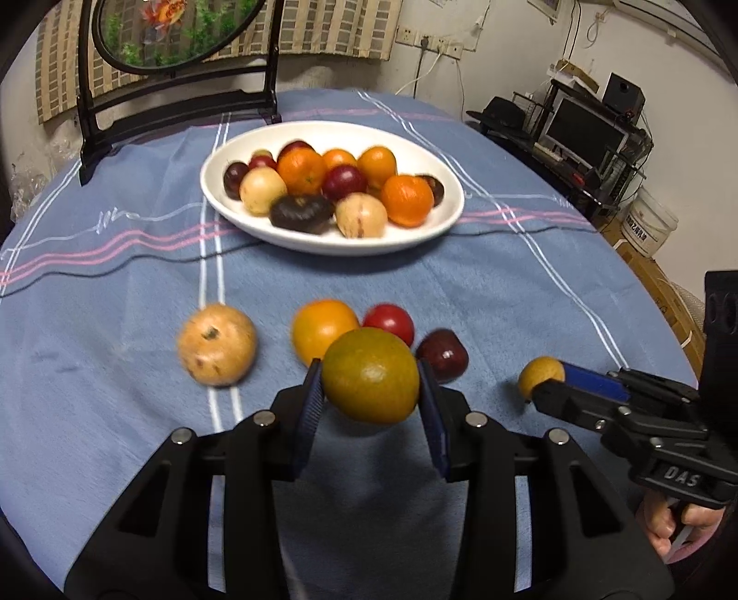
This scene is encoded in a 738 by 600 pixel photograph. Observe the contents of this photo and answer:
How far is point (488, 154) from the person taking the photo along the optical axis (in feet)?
1.384

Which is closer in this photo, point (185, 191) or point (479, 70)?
point (185, 191)

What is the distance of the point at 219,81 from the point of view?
0.716m

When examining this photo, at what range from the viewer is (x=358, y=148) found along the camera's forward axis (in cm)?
32.3

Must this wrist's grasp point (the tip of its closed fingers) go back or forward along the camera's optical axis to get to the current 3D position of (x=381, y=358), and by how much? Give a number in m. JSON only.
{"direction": "back", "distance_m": 0.029}

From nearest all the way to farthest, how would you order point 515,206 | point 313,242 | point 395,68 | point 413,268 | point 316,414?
1. point 316,414
2. point 313,242
3. point 413,268
4. point 515,206
5. point 395,68

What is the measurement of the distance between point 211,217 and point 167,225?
4.7 centimetres

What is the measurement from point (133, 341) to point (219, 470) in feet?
0.426

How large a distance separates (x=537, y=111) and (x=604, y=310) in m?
1.452

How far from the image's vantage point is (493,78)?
1.030 metres

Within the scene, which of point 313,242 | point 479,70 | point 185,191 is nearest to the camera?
point 313,242

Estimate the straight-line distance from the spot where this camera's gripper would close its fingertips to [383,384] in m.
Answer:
0.034

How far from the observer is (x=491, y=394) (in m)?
0.157

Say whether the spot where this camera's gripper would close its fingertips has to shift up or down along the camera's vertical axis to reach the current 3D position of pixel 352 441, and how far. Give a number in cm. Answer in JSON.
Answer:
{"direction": "down", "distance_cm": 4.0}

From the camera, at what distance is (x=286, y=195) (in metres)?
0.202

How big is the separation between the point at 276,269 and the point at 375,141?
9.17 inches

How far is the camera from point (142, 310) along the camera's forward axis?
5.81 inches

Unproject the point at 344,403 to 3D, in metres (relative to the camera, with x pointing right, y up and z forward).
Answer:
(-0.009, -0.042, 0.101)

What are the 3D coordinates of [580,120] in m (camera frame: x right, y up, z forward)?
(1.059, 0.865, 0.922)

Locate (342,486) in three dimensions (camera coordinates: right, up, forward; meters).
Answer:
(-0.013, -0.093, 0.113)

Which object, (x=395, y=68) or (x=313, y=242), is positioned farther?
(x=395, y=68)

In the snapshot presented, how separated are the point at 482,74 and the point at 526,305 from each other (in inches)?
55.63

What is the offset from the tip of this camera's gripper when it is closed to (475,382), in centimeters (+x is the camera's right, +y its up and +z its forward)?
(6.6, -2.1, 3.1)

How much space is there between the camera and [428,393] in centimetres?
9.7

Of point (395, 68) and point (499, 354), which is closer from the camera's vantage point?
point (499, 354)

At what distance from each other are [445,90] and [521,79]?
0.493m

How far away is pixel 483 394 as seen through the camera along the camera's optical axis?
0.156 metres
